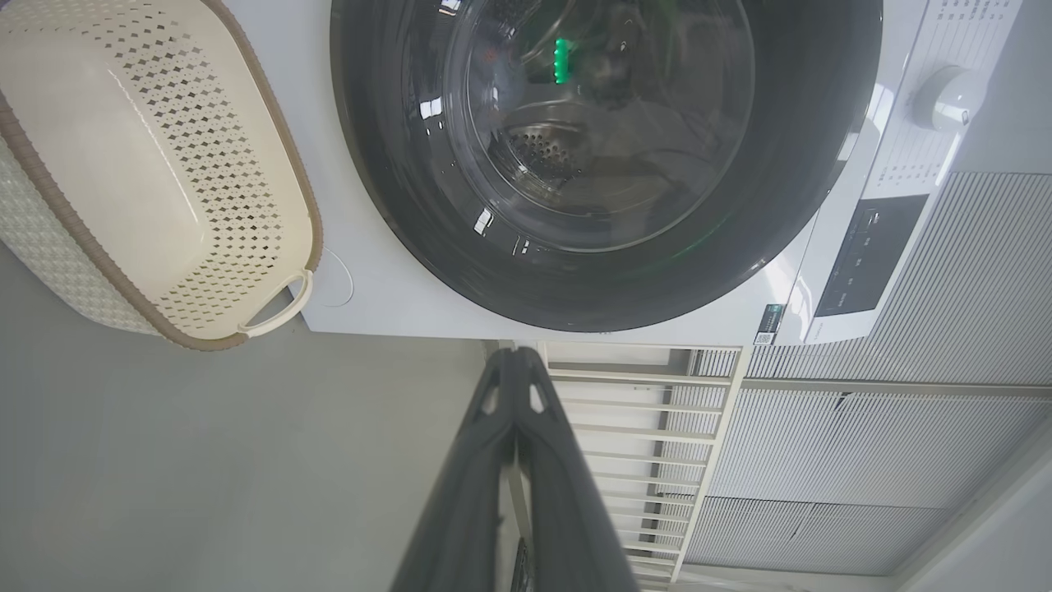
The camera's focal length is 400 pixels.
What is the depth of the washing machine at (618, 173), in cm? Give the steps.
True size ≈ 64.6 cm
Edge pixels: (307, 173), (947, 173)
Apparent size = 947 - 307 = 640 px
Distance from the camera = focal length × true size / apparent size = 400 × 64.6 / 640 = 40.4 cm
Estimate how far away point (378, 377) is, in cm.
81.2
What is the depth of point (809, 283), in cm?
43.4
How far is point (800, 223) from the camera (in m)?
0.358
